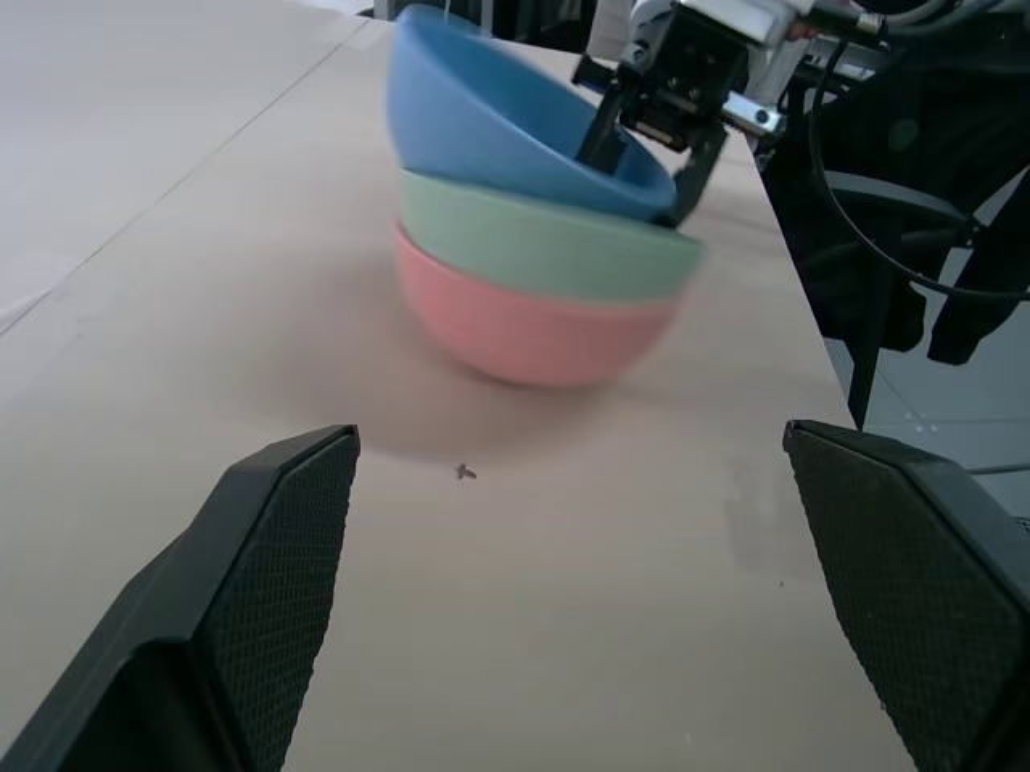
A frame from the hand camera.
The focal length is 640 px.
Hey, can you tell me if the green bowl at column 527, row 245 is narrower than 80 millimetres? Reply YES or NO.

YES

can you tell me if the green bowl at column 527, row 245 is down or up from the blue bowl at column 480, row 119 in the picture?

down

